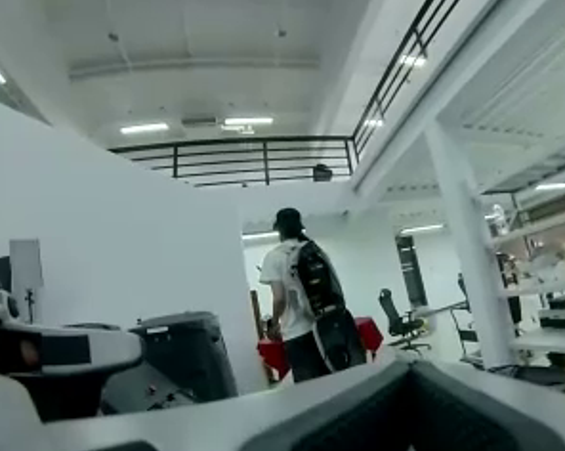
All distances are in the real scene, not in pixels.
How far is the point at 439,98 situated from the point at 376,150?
135.1 centimetres

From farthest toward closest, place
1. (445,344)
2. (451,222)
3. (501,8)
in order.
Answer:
(445,344)
(451,222)
(501,8)

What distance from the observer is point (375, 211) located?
595.1cm

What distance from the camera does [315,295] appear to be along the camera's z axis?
1.691 metres

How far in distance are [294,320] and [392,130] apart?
7.544 ft

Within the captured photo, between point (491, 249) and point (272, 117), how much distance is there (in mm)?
7063

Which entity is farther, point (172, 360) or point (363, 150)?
point (363, 150)

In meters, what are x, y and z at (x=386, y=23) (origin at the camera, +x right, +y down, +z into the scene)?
(1.510, -3.571, 4.247)

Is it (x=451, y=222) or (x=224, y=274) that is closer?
(x=451, y=222)

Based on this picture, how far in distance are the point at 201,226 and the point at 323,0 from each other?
4.355 m

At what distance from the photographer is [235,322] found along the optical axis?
267.0 centimetres

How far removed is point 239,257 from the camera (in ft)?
9.355

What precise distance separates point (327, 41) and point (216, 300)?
5.118m

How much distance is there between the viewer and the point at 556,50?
55.92 inches

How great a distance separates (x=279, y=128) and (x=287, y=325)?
7.227 metres

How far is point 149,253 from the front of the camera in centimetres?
262.6

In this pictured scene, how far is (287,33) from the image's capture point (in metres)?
5.220

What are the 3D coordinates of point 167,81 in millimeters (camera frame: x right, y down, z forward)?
(-2752, -3095, 6477)

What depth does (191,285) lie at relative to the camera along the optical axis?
264.6 cm

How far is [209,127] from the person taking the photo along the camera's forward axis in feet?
25.368

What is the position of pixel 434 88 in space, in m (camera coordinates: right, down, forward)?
(1.223, -1.227, 2.120)

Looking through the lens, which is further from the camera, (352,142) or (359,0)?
(352,142)

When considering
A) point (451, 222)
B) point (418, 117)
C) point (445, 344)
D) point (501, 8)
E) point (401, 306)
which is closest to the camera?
point (501, 8)
